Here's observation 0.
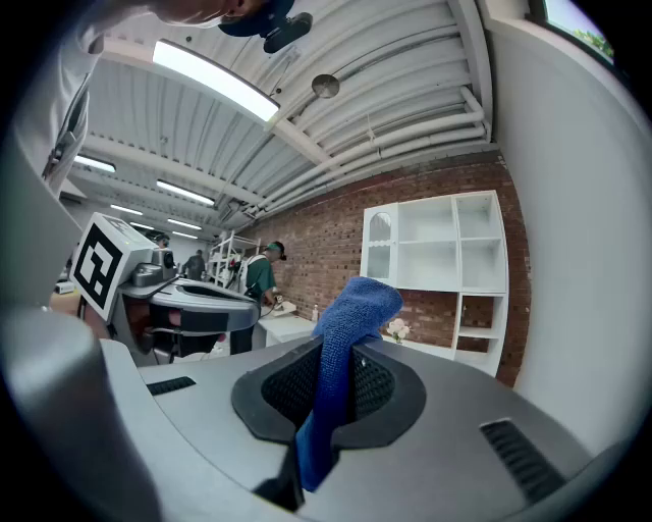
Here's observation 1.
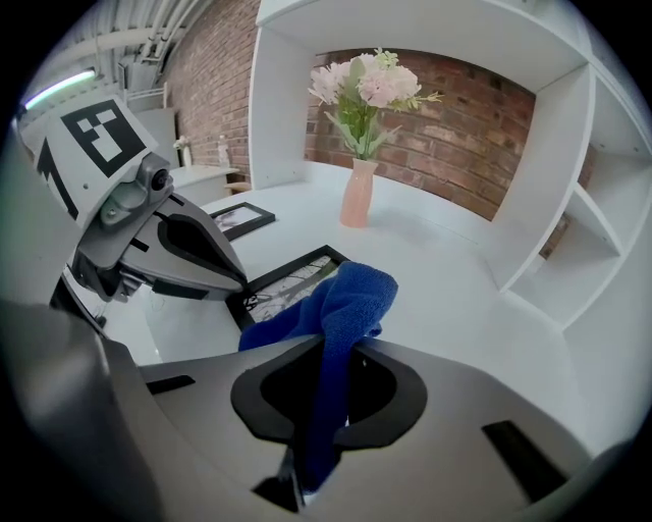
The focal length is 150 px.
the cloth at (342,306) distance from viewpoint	0.1 m
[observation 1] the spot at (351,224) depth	0.3 m
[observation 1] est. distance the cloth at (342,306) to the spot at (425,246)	0.3 m
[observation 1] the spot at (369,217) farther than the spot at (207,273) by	0.3 m
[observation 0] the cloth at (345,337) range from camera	0.1 m
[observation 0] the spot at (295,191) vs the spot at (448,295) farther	the spot at (295,191)
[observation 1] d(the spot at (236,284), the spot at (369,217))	0.3 m
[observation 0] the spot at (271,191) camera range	2.8 m
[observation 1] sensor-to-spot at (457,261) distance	0.3 m
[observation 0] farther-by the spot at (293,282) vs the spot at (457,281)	1.5 m
